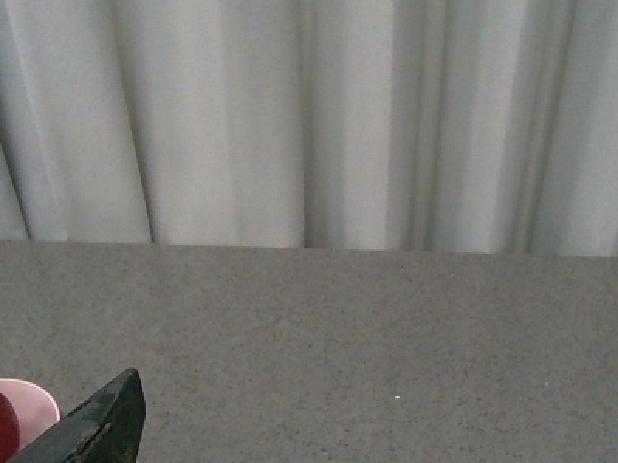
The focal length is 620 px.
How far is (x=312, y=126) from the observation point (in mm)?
650

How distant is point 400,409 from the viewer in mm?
477

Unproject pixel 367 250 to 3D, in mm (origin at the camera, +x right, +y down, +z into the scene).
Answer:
(67, 21, 693)

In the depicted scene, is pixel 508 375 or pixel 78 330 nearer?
pixel 508 375

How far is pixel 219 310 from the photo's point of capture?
23.37 inches

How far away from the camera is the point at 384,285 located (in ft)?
2.053

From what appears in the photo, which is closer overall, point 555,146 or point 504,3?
point 504,3

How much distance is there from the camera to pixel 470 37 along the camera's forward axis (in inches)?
23.68

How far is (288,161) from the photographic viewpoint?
64.9 cm

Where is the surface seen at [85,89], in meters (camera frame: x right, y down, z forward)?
(-0.216, -0.138, 0.608)

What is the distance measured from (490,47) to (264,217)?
11.46 inches

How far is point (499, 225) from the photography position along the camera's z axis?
68.1 centimetres

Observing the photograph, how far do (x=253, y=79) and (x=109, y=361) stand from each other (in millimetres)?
290

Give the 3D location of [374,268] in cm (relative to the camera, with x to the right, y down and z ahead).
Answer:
(7.0, 4.0, 65.6)

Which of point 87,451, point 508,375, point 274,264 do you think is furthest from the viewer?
point 274,264

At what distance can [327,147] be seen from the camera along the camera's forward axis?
0.660 metres

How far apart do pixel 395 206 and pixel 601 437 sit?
316 millimetres

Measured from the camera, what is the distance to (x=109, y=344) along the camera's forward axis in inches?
21.85

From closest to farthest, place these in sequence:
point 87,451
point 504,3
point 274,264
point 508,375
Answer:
point 87,451, point 508,375, point 504,3, point 274,264

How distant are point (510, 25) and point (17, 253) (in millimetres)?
566

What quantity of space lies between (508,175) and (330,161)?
191mm

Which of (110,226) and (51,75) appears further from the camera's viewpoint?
(110,226)

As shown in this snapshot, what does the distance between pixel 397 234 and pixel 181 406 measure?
0.319 meters
